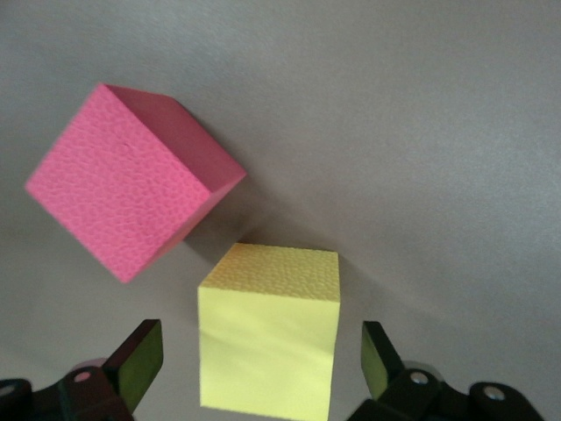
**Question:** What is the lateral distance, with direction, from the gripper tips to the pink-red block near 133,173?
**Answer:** 4.8 centimetres left

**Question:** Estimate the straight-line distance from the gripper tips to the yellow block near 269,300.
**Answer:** About 4.1 centimetres

